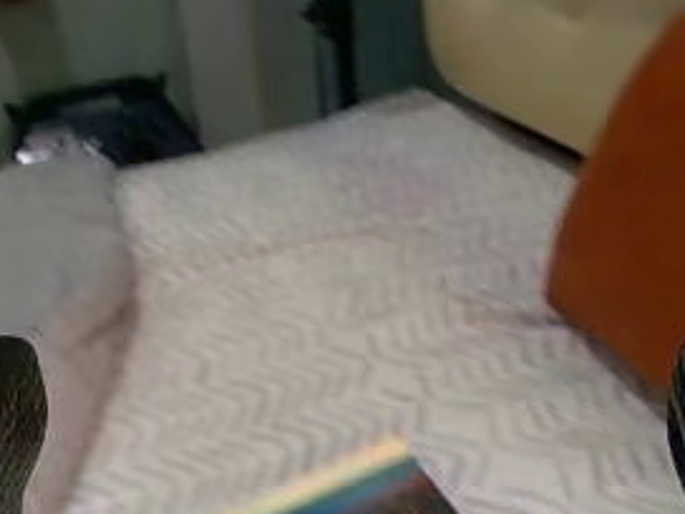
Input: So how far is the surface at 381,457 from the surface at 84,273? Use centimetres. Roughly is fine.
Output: 36 centimetres
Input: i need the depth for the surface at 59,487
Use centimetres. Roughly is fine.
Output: 64 centimetres
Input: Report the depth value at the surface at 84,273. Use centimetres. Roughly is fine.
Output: 88 centimetres
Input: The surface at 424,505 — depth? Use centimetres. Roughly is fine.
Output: 60 centimetres
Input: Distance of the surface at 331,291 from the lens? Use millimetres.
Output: 864 millimetres
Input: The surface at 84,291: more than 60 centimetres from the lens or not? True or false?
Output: true
